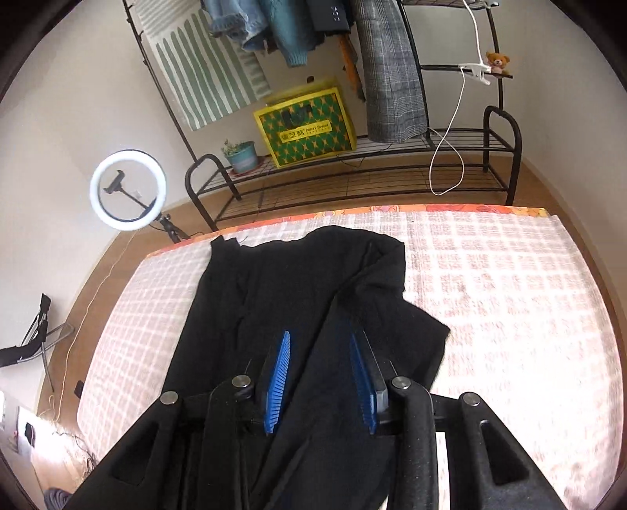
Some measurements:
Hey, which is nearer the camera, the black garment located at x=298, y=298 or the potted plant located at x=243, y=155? black garment
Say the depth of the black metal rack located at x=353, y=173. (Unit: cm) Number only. 113.9
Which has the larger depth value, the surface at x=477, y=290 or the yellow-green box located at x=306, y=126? yellow-green box located at x=306, y=126
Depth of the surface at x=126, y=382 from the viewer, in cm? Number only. 34.3
